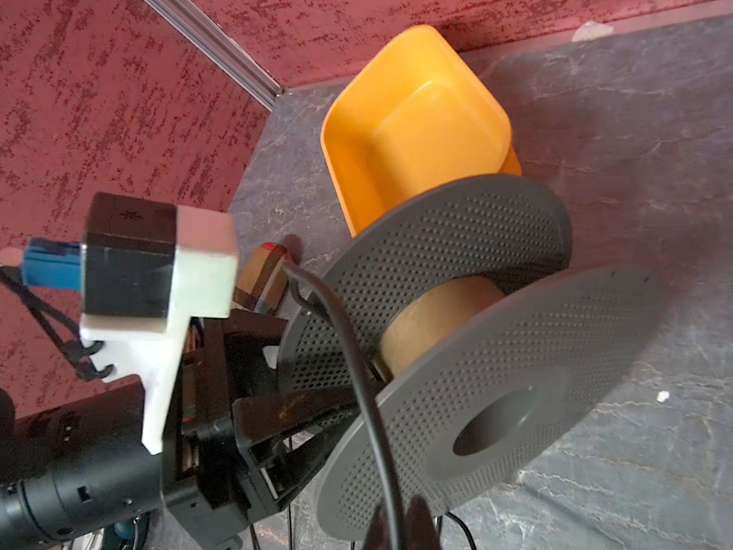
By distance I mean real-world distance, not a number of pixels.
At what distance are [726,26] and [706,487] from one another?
311 mm

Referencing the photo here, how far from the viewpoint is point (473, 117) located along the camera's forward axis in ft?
1.378

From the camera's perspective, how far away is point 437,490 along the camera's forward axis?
0.654 ft

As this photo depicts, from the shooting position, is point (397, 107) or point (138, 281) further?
point (397, 107)

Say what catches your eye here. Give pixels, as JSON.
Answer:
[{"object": "thin black cable", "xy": [354, 368]}]

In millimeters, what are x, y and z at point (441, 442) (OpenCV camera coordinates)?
(34, 70, 175)

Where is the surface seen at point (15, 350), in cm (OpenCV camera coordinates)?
(-49.2, 10.2, 60.3)

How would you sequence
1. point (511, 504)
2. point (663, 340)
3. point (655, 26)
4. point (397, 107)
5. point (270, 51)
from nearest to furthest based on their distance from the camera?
point (663, 340)
point (511, 504)
point (655, 26)
point (397, 107)
point (270, 51)

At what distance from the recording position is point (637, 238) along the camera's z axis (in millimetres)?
285

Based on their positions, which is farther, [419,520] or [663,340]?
[663,340]

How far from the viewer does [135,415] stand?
0.632 feet

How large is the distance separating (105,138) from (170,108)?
10.8 centimetres

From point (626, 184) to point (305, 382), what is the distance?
27.7 cm

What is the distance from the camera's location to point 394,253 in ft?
0.572

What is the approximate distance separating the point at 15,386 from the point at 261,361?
0.591 m

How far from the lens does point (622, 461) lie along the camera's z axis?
9.58 inches

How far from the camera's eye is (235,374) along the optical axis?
220mm

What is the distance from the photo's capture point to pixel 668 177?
28.6cm
